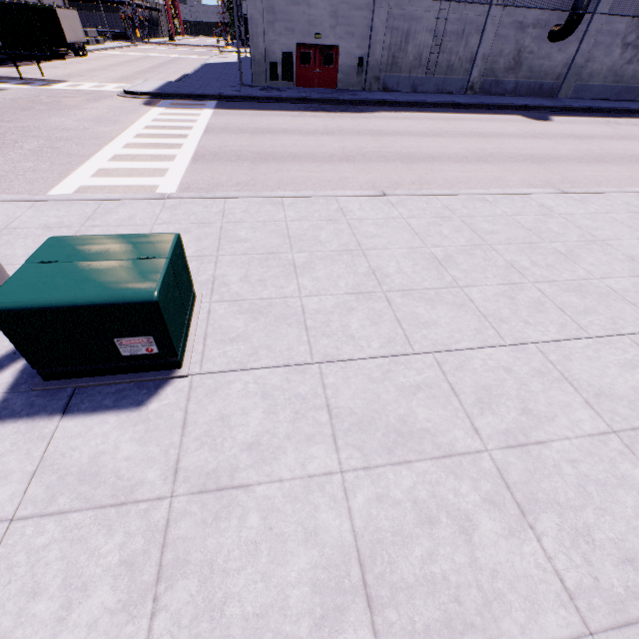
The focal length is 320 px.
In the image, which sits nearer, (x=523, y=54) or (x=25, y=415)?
(x=25, y=415)

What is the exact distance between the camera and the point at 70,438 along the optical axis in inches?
114

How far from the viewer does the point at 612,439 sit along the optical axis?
3160 millimetres

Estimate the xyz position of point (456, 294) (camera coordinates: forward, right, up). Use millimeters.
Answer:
(4848, 2083, 386)

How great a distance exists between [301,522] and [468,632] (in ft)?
4.17

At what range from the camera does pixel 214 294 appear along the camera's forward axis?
4.57m

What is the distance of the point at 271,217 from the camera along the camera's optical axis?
655cm

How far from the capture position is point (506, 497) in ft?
8.88

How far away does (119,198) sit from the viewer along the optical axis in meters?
6.84

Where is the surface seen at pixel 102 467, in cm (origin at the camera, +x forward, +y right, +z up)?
(273, -186, -127)

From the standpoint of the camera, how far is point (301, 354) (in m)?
3.78

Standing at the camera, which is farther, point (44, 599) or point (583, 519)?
point (583, 519)

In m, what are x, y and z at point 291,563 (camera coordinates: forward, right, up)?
(2.30, -0.20, -1.76)

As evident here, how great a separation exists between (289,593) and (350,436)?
4.13 feet

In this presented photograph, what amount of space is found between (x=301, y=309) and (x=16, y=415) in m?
3.14

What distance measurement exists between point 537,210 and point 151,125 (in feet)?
47.2

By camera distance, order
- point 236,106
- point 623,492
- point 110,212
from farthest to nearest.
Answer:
point 236,106, point 110,212, point 623,492

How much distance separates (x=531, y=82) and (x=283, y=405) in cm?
3350

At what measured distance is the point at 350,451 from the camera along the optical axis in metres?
2.94

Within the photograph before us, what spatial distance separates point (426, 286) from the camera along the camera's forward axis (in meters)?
4.97

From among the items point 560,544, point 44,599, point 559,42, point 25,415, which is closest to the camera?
point 44,599

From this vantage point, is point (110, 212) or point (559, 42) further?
point (559, 42)

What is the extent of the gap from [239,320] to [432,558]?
10.3 ft
